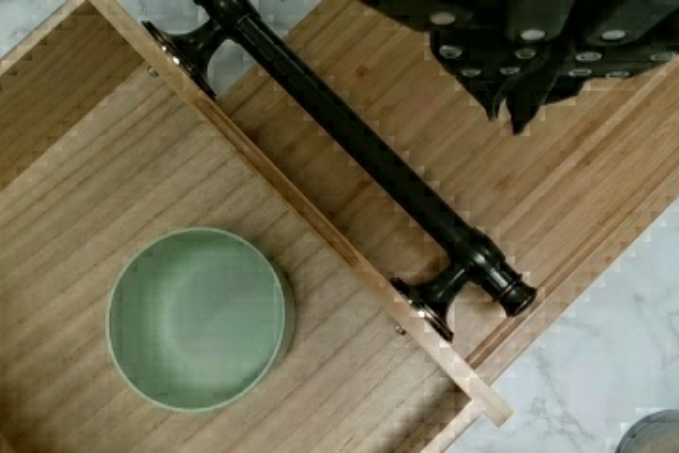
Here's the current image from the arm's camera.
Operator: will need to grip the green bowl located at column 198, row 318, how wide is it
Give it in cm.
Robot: Somewhere near 11.5 cm.
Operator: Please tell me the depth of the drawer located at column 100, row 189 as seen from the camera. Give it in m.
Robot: Approximately 0.428 m.
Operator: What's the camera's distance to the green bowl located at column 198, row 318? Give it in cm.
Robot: Around 40.4 cm.
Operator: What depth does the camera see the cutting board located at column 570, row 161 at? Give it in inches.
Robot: The cutting board located at column 570, row 161 sits about 17.1 in away.
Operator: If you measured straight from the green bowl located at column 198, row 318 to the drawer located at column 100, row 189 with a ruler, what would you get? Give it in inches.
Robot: Estimated: 4.8 in.
